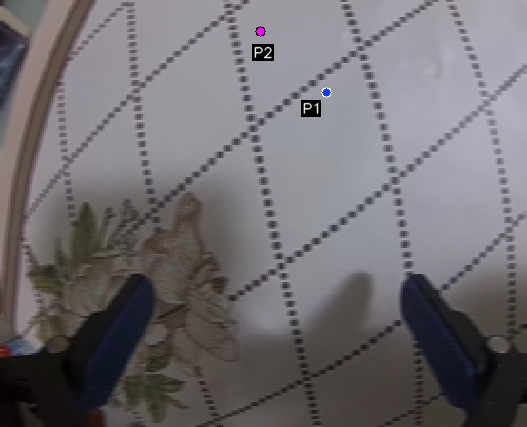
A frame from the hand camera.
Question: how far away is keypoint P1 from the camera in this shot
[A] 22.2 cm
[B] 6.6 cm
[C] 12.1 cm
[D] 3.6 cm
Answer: C

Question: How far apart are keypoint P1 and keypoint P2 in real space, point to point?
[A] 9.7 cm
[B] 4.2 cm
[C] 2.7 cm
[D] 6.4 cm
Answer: B

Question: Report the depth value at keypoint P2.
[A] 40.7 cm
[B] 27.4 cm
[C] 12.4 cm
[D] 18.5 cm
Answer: C

